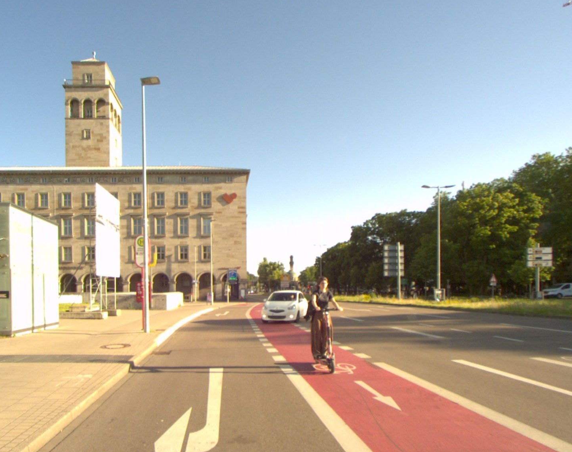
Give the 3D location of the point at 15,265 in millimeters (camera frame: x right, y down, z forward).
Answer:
(-8631, 1158, 10292)

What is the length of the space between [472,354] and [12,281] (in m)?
13.0

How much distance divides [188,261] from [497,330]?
46.7m

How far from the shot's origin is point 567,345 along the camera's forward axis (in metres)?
10.1

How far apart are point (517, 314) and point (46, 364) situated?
18.9m

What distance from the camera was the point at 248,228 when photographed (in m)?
56.8

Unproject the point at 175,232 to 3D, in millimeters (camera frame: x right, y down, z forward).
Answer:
(-17362, 961, 54596)

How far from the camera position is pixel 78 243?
170 feet

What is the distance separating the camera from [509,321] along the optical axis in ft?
52.1

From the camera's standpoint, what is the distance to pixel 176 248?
54238 millimetres

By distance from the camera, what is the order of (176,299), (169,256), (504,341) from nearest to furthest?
(504,341)
(176,299)
(169,256)

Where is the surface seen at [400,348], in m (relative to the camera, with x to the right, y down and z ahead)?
(2.96, 3.28, 9.80)

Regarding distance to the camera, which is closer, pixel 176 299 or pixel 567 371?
pixel 567 371

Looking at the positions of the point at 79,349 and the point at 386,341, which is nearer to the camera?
the point at 79,349

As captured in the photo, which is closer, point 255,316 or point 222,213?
point 255,316

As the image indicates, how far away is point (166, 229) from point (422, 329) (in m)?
47.1

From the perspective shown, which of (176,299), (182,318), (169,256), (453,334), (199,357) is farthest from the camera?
(169,256)

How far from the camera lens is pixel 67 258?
51.6m

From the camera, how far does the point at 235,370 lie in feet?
23.4

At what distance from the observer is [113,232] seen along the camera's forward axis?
19.8 meters

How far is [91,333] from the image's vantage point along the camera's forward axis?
12.0 meters

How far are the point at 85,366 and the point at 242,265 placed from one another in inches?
1933

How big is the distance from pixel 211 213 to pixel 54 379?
51.1 meters
